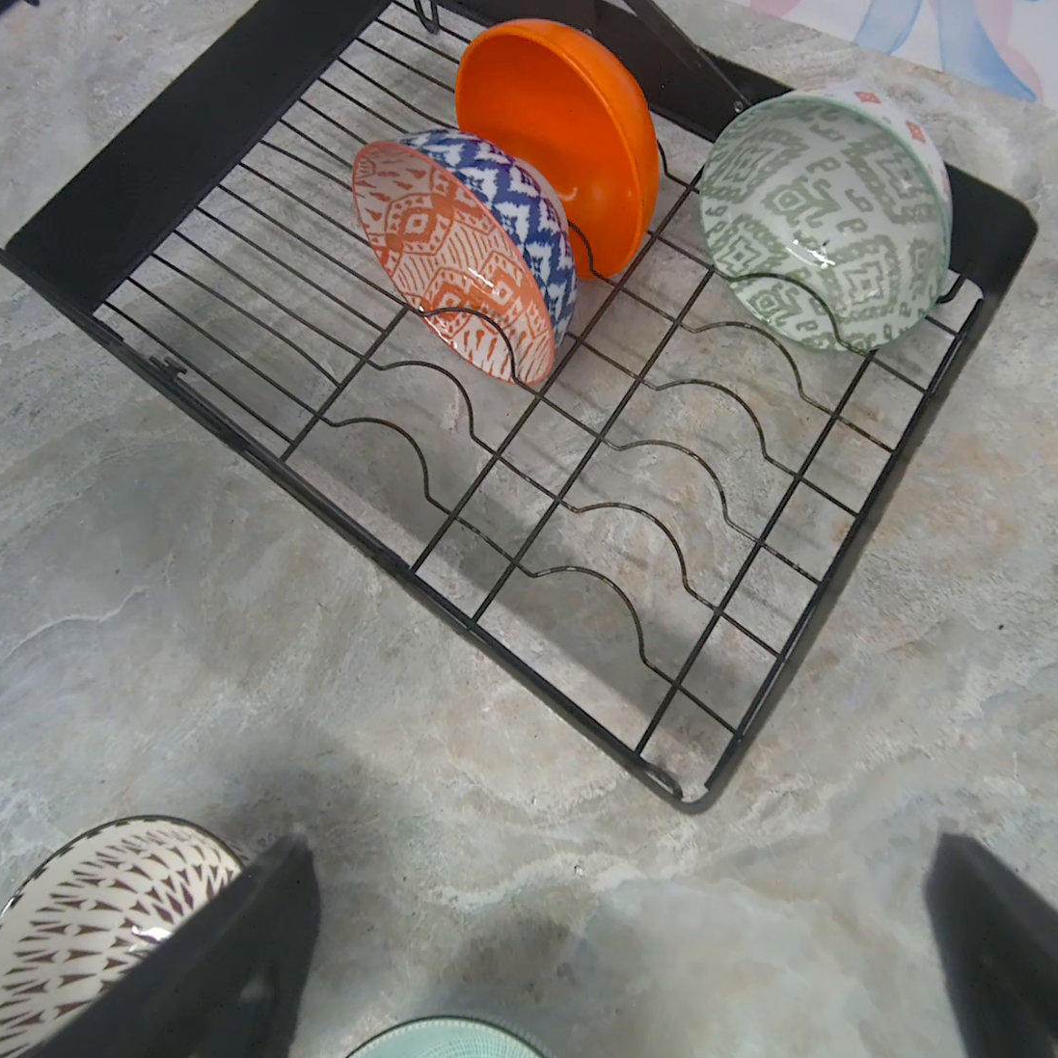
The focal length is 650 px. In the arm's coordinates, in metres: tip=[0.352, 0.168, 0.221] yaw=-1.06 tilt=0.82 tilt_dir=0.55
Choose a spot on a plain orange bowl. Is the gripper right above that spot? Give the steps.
Plain orange bowl: at (549, 94)
Going straight down, the gripper lands at: (639, 793)
Offset right in the image ≈ -0.036 m
Offset up in the image ≈ 0.284 m
Image right, in the arm's axes = (cos(yaw), sin(yaw)) = (cos(-1.06), sin(-1.06)) = (0.489, -0.872)
Image up, in the arm's axes = (-sin(yaw), cos(yaw)) = (0.872, 0.489)
Move = offset right × image right + offset up × image up = -0.036 × (0.489, -0.872) + 0.284 × (0.872, 0.489) = (0.230, 0.170) m
Target = tip + move = (0.352, 0.168) + (0.230, 0.170) = (0.582, 0.338) m
Distance to move = √(0.230² + 0.170²) = 0.286 m
Lined up (within 0.02 m)? 0.286 ≥ 0.02, so no
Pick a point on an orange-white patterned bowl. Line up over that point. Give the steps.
Orange-white patterned bowl: at (452, 262)
Going straight down, the gripper lands at: (639, 793)
Offset right in the image ≈ -0.095 m
Offset up in the image ≈ 0.244 m
Image right, in the arm's axes = (cos(yaw), sin(yaw)) = (cos(-1.06), sin(-1.06)) = (0.489, -0.872)
Image up, in the arm's axes = (-sin(yaw), cos(yaw)) = (0.872, 0.489)
Move = offset right × image right + offset up × image up = -0.095 × (0.489, -0.872) + 0.244 × (0.872, 0.489) = (0.166, 0.202) m
Target = tip + move = (0.352, 0.168) + (0.166, 0.202) = (0.518, 0.370) m
Distance to move = √(0.166² + 0.202²) = 0.261 m
Lined up before moving (within 0.02 m)? 0.261 ≥ 0.02, so no
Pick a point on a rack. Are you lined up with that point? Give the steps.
Rack: at (632, 519)
Going straight down, the gripper lands at: (639, 793)
Offset right in the image ≈ -0.002 m
Offset up in the image ≈ 0.119 m
Image right, in the arm's axes = (cos(yaw), sin(yaw)) = (cos(-1.06), sin(-1.06)) = (0.489, -0.872)
Image up, in the arm's axes = (-sin(yaw), cos(yaw)) = (0.872, 0.489)
Move = offset right × image right + offset up × image up = -0.002 × (0.489, -0.872) + 0.119 × (0.872, 0.489) = (0.103, 0.060) m
Target = tip + move = (0.352, 0.168) + (0.103, 0.060) = (0.455, 0.228) m
Distance to move = √(0.103² + 0.060²) = 0.119 m
Lined up (within 0.02 m)? 0.119 ≥ 0.02, so no
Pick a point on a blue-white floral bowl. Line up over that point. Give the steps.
Blue-white floral bowl: at (510, 185)
Going straight down, the gripper lands at: (639, 793)
Offset right in the image ≈ -0.046 m
Offset up in the image ≈ 0.214 m
Image right, in the arm's axes = (cos(yaw), sin(yaw)) = (cos(-1.06), sin(-1.06)) = (0.489, -0.872)
Image up, in the arm's axes = (-sin(yaw), cos(yaw)) = (0.872, 0.489)
Move = offset right × image right + offset up × image up = -0.046 × (0.489, -0.872) + 0.214 × (0.872, 0.489) = (0.164, 0.145) m
Target = tip + move = (0.352, 0.168) + (0.164, 0.145) = (0.516, 0.313) m
Distance to move = √(0.164² + 0.145²) = 0.219 m
Lined up before moving (within 0.02 m)? 0.219 ≥ 0.02, so no
